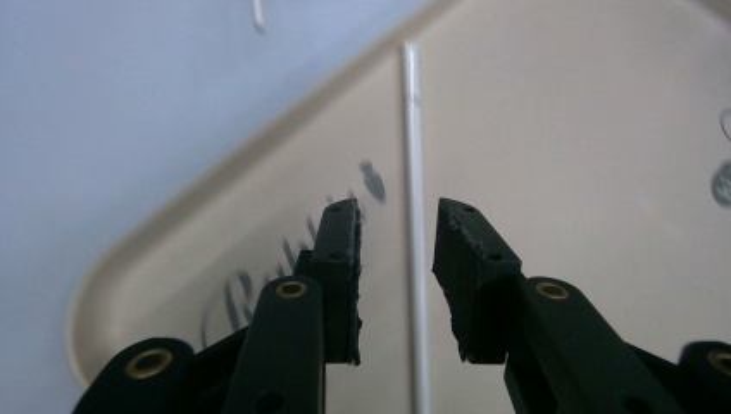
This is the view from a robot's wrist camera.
Input: Where along the depth axis is the spot at (273, 302), counting from the camera in cm?
Output: 7.0 cm
Input: Where along the depth axis is the spot at (337, 88), counting from the camera in cm?
Output: 18.2 cm
Input: Where along the depth axis is the spot at (116, 109), counting from the camera in cm?
Output: 17.1 cm
Input: Where along the depth axis is the spot at (268, 106), counting from the camera in cm?
Output: 18.2 cm
